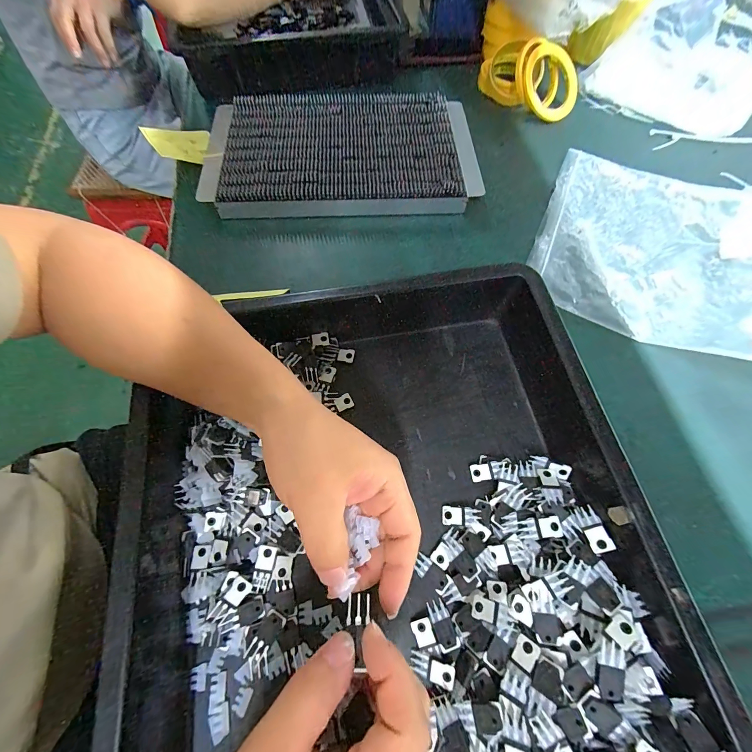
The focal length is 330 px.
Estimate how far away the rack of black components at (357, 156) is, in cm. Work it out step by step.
Opposite edges: (204, 161), (476, 156)
Real size: about 39.3 cm
Apparent size = sqrt((476 - 204)^2 + (161 - 156)^2) = 272 px
Distance = focal length * real size / apparent size = 330 * 39.3 / 272 = 47.7 cm
